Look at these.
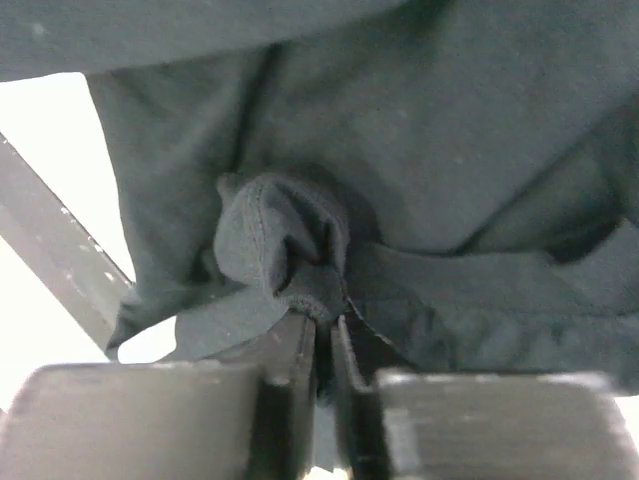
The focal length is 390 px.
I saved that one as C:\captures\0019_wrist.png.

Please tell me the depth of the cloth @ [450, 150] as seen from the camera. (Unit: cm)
12.5 centimeters
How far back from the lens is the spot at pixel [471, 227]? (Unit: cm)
13.4 centimeters
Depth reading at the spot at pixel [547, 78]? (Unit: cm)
10.4 centimeters
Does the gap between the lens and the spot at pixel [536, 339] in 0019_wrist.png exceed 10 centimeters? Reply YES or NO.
YES
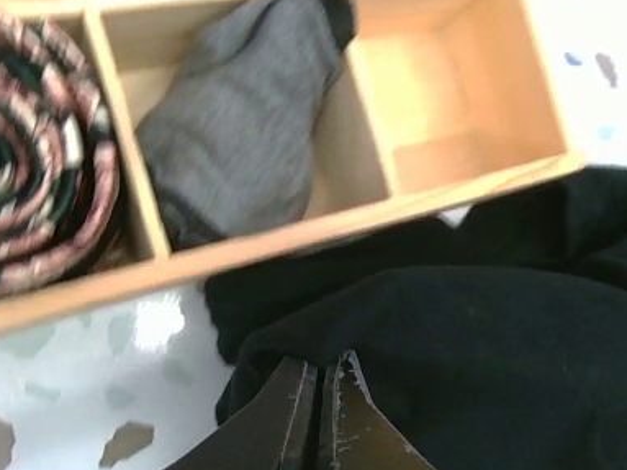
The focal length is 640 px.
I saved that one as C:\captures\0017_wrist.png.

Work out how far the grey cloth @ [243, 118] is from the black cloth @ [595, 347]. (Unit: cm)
13.6 centimeters
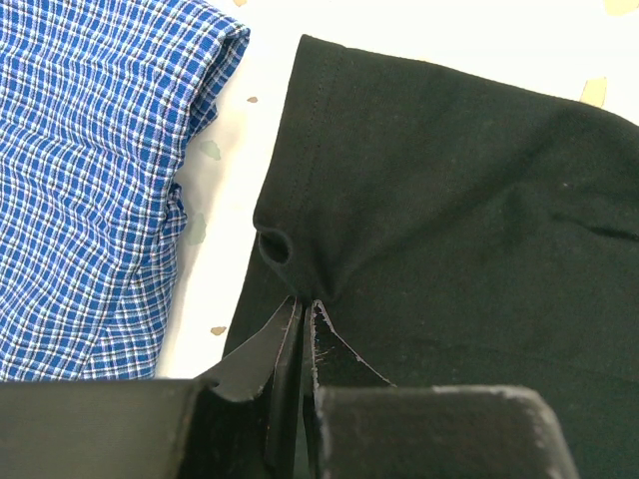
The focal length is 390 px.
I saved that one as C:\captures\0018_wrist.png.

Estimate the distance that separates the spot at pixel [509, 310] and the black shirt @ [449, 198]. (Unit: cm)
6.2 centimeters
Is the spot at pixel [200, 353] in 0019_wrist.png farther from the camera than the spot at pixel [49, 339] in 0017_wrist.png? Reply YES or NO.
NO
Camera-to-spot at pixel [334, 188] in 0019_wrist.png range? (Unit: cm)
15.1 centimeters
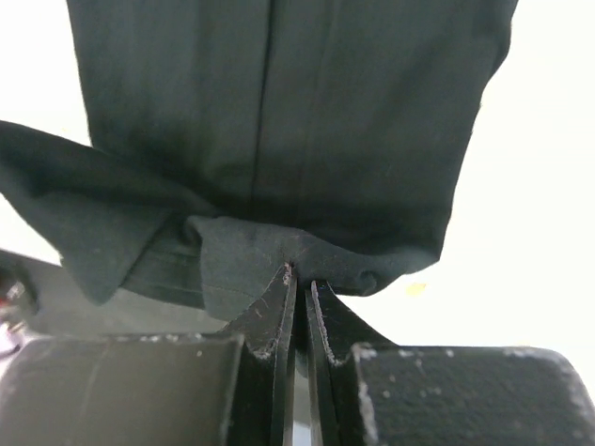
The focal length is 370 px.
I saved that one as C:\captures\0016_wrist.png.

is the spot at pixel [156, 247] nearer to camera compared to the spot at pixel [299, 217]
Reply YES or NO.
YES
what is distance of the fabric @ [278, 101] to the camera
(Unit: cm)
21.5 centimeters
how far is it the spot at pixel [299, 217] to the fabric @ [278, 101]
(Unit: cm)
7.2 centimeters
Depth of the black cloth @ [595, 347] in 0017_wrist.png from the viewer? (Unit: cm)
20.5 centimeters
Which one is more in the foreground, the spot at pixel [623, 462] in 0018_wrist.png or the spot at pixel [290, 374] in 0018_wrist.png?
the spot at pixel [290, 374] in 0018_wrist.png
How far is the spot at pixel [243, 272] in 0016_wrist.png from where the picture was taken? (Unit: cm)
16.2 centimeters
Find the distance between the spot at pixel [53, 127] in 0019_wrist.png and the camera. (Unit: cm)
24.3 centimeters
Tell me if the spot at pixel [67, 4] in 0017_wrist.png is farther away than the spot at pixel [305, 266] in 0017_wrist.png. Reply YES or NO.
NO
